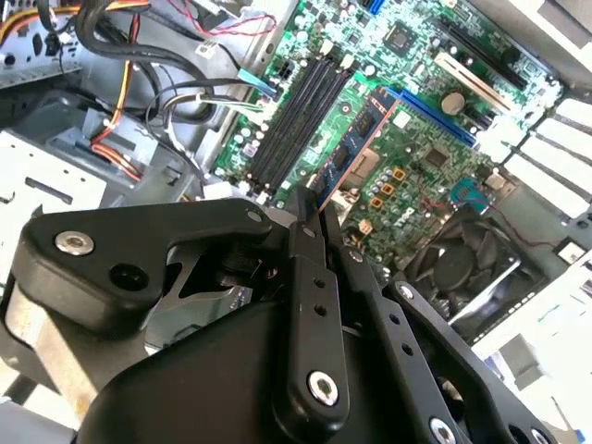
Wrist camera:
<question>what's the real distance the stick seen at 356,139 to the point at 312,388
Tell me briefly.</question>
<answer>Looks like 4.3 inches.</answer>
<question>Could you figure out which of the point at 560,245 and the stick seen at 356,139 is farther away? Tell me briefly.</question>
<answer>I'd go with the point at 560,245.</answer>
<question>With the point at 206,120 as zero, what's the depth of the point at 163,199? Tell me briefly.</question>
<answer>About -2.2 inches.</answer>
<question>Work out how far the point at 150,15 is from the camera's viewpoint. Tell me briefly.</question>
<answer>The camera is 12.0 inches from the point at 150,15.</answer>
